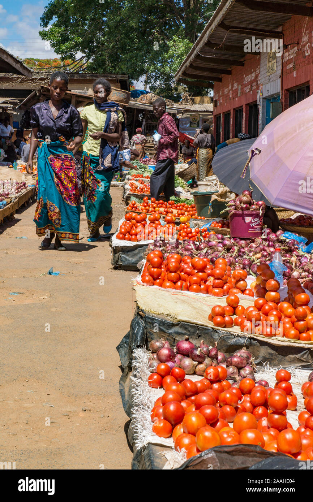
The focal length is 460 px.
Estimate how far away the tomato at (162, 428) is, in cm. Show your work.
Opposite edges: (152, 428), (172, 428)
Physical span ~ 10.3 cm
Span in the image = 172 - 152 = 20 px
Depth = focal length * physical span / span in the image = 460 * 10.3 / 20 = 236.9 cm
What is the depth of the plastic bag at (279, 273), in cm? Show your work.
Opposite edges: (272, 261), (283, 285)
Physical span ~ 22.8 cm
Span in the image = sqrt((283 - 272)**2 + (285 - 261)**2) = 26 px
Depth = focal length * physical span / span in the image = 460 * 22.8 / 26 = 403.4 cm
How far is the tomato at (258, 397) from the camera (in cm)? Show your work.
Opposite edges: (258, 389), (258, 406)
Physical span ~ 9.4 cm
Span in the image = 406 - 389 = 17 px
Depth = focal length * physical span / span in the image = 460 * 9.4 / 17 = 254.4 cm
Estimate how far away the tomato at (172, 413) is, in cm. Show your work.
Opposite edges: (174, 401), (174, 426)
Physical span ~ 12.7 cm
Span in the image = 426 - 401 = 25 px
Depth = focal length * physical span / span in the image = 460 * 12.7 / 25 = 233.7 cm
